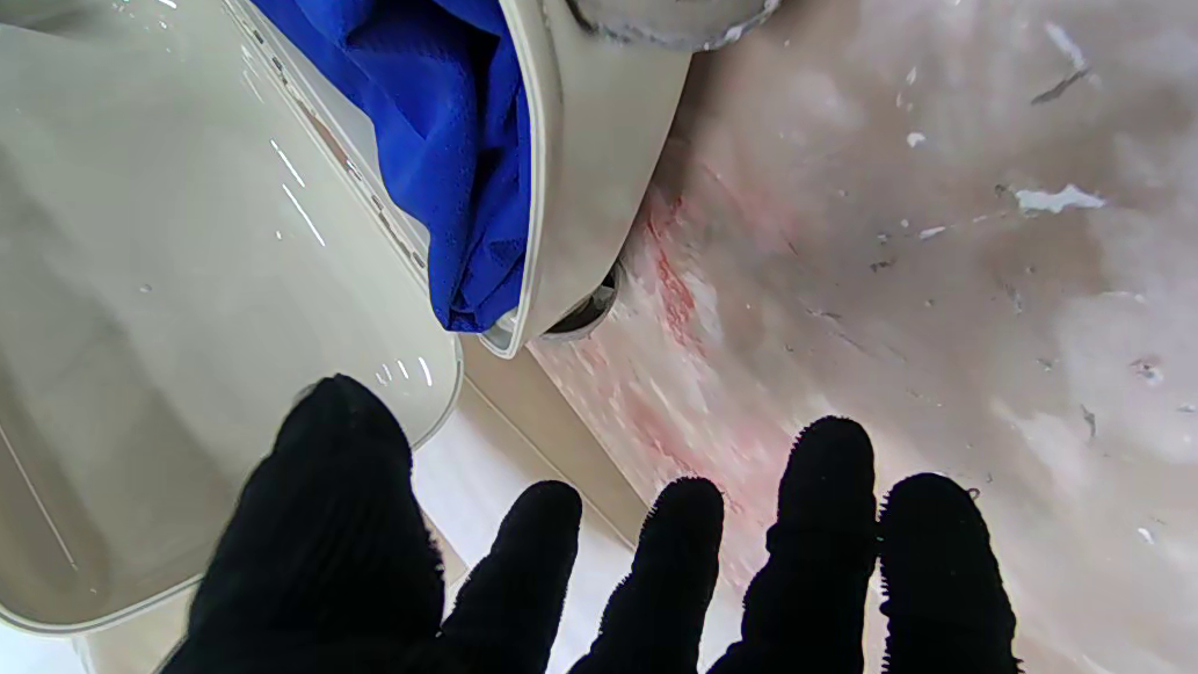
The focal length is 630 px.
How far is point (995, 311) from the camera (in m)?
0.139
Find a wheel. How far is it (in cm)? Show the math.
Position in the image: (684, 14)
Edges: (576, 14), (769, 14)
Apparent size = 769 - 576 = 193 px
Actual size ≈ 3.5 cm
Distance = focal length * actual size / apparent size = 630 * 3.5 / 193 = 11.4 cm
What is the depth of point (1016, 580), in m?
0.180
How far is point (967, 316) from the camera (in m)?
0.146
